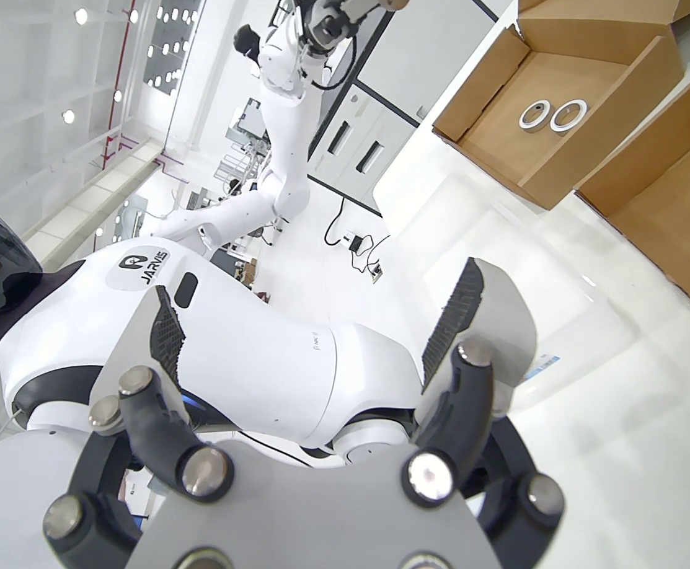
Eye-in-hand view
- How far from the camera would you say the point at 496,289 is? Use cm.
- 8.7 cm or so.
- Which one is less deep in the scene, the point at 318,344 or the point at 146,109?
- The point at 318,344, by the look of it.
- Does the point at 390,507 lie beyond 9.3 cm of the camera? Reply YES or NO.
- NO.
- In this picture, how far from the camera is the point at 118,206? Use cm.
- I'd estimate 499.2 cm.
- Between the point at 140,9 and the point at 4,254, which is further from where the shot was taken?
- The point at 140,9 is more distant.
